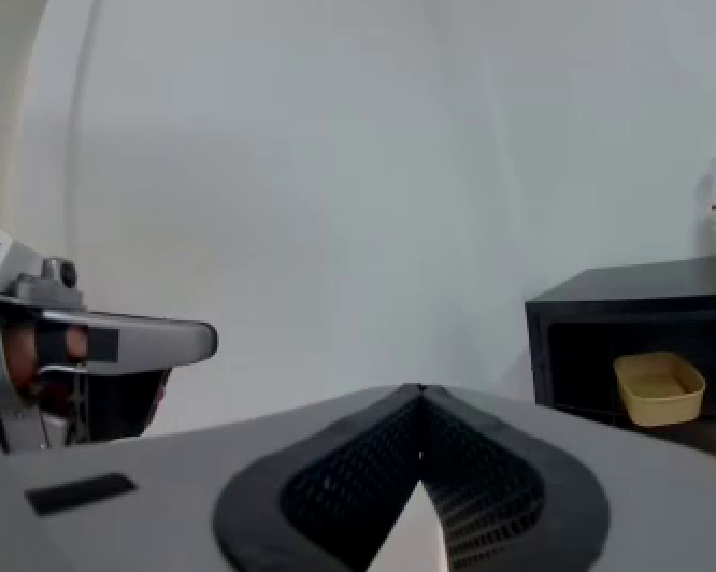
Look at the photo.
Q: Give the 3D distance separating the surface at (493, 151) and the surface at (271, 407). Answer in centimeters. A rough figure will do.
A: approx. 81 cm
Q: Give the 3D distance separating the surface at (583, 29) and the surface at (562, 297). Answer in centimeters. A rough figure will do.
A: approx. 69 cm
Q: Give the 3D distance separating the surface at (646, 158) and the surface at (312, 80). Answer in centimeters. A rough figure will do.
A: approx. 78 cm
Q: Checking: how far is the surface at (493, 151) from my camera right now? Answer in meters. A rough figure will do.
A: approx. 0.78 m
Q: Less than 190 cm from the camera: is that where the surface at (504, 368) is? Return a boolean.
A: true
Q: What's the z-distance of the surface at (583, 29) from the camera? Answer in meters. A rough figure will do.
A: approx. 0.52 m
